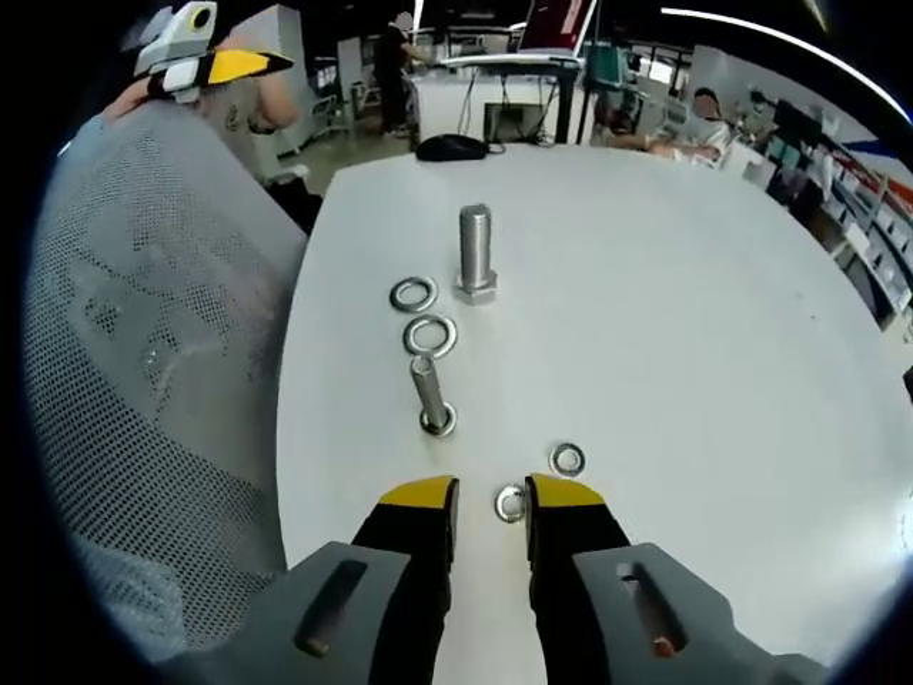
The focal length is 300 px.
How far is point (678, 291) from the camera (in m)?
0.230
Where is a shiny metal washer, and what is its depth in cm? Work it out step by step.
Pixel: (425, 320)
Endpoints: (404, 336), (457, 336)
Apparent span = 457 − 404 = 53 px
Actual span ≈ 3.5 cm
Distance = focal length × actual span / apparent span = 300 × 3.5 / 53 = 19.8 cm
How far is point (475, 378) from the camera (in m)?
0.179
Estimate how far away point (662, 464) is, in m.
0.143
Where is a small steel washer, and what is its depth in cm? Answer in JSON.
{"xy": [417, 281], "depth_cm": 22.6}
